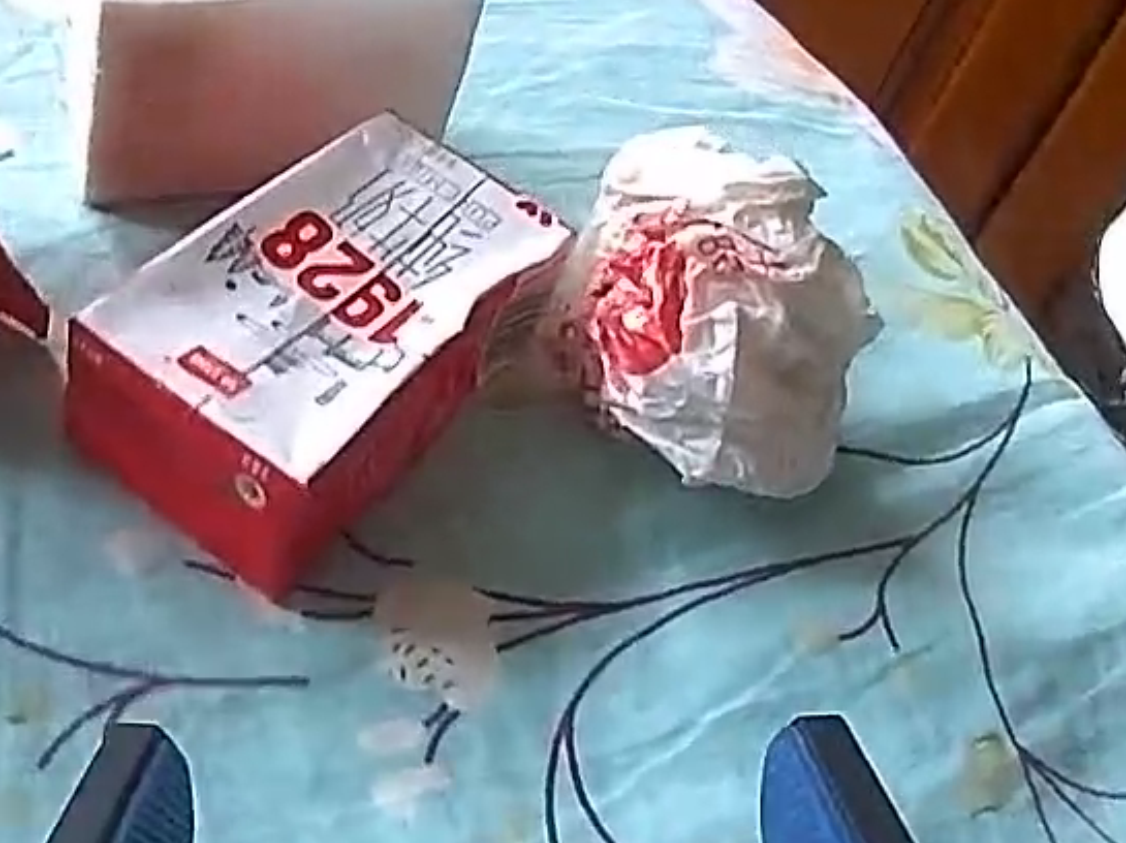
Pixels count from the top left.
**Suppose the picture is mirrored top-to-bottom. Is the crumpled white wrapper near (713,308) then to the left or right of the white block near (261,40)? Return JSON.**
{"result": "right"}

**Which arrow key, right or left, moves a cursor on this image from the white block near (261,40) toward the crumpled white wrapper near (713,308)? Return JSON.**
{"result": "right"}

